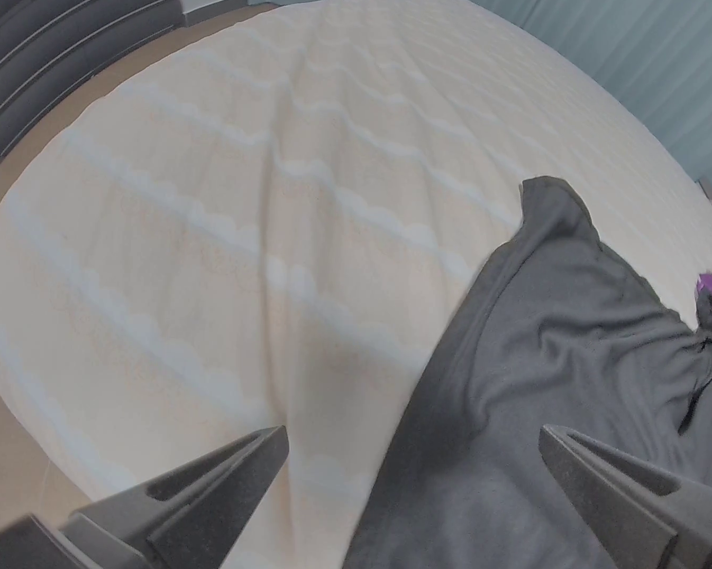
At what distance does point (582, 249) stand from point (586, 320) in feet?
0.26

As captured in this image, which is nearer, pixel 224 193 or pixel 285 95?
pixel 224 193

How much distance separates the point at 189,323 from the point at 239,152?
12.5 cm

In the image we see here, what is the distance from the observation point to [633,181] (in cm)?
32.9

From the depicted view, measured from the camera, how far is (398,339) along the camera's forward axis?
0.15 metres

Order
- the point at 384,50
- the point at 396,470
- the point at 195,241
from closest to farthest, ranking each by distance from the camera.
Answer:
the point at 396,470, the point at 195,241, the point at 384,50

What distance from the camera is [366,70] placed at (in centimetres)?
26.6

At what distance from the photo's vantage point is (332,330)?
149 mm

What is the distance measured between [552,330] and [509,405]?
7.0cm

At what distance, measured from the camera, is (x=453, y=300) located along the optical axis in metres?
0.17

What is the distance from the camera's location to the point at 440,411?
0.14 metres

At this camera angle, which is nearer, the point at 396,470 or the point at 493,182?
the point at 396,470

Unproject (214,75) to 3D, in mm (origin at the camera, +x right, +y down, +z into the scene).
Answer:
(-147, -203, 223)

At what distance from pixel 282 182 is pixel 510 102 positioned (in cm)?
35.1

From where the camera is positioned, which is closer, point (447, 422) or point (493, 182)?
point (447, 422)

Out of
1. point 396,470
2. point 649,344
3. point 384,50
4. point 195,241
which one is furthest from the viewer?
point 384,50

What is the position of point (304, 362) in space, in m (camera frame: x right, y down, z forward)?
(-0.027, 0.040, 0.140)

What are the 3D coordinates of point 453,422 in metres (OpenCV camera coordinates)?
(0.052, 0.077, 0.135)

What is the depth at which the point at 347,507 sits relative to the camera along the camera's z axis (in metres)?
0.11

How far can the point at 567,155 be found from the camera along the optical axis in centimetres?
28.5

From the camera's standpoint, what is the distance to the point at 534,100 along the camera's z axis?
0.34 metres

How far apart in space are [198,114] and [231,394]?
0.22 meters

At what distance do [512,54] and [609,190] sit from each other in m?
0.43
